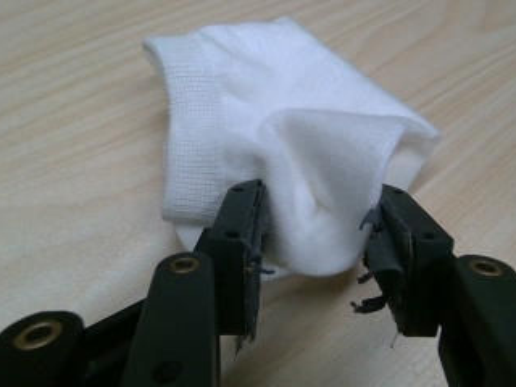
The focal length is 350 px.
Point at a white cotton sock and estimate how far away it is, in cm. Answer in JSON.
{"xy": [284, 120], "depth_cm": 9.6}
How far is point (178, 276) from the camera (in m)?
0.065
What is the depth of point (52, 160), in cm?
11.3
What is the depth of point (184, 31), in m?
0.151
